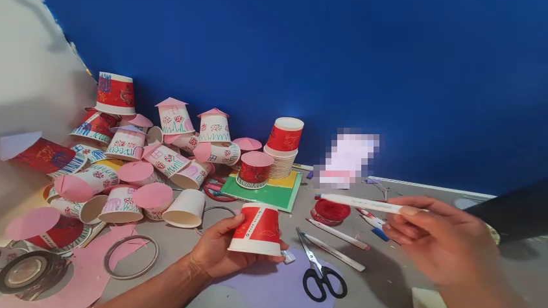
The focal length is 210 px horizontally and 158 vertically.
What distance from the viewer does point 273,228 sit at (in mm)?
267

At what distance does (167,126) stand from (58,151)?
18.5 centimetres

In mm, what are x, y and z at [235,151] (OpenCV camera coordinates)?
(-81, -5, 430)

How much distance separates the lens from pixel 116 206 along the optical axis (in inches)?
11.74

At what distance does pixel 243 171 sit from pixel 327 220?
20.0 centimetres

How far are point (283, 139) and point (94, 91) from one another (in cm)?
39.6

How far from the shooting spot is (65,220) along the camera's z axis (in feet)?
0.867

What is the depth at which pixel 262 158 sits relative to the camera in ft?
1.335

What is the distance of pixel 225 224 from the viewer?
0.857ft

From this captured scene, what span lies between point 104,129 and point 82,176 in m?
0.142

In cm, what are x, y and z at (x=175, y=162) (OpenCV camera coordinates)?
(-19.1, 2.0, 37.8)

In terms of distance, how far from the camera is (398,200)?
0.254m

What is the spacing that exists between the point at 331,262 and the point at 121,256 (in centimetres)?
35.2

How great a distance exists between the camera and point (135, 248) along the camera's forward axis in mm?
296

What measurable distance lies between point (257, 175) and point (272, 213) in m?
0.142

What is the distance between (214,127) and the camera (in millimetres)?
396

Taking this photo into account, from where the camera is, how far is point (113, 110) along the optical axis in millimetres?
374

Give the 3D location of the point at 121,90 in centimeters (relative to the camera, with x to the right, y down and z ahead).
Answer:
(-27.8, -15.6, 36.1)
